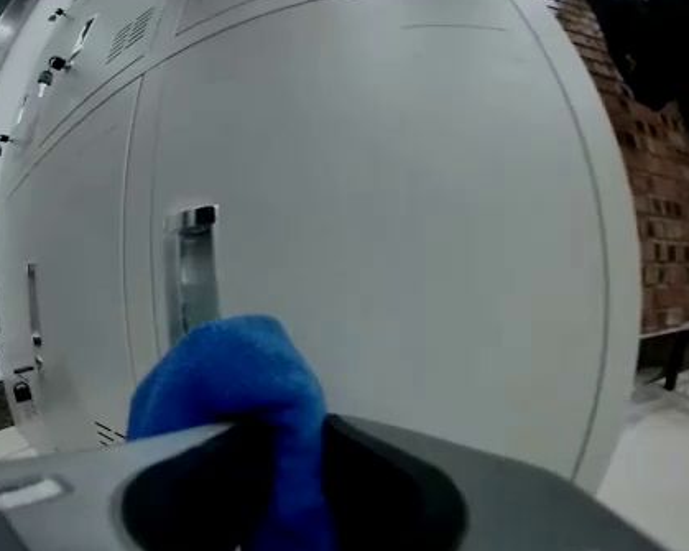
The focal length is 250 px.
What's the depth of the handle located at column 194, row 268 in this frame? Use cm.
12.6

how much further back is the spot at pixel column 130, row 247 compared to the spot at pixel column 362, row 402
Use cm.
2.0

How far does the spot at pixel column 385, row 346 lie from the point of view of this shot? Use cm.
11.3

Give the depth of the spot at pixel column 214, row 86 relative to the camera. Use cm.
12.9

